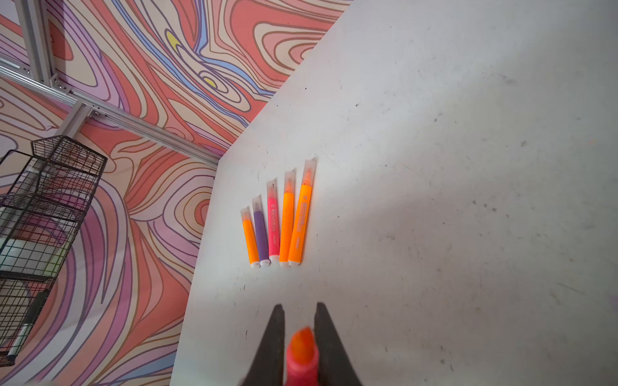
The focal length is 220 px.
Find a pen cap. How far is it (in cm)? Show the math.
Pixel: (310, 164)
Edges: (306, 184), (311, 159)
Span in the image = √((311 - 306)² + (184 - 159)²) = 25 px
Physical span ≈ 3.6 cm
Distance from the camera = focal length · physical span / span in the image = 220 · 3.6 / 25 = 31.7 cm
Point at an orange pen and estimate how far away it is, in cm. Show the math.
Pixel: (294, 258)
Edges: (293, 265), (310, 159)
Span in the image = √((310 - 293)² + (265 - 159)²) = 107 px
Physical span ≈ 13.6 cm
Distance from the camera = focal length · physical span / span in the image = 220 · 13.6 / 107 = 28.0 cm
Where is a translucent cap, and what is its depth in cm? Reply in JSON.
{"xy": [256, 200], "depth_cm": 40.3}
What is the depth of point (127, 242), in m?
0.570
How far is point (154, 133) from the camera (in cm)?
68.2
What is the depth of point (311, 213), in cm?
28.1
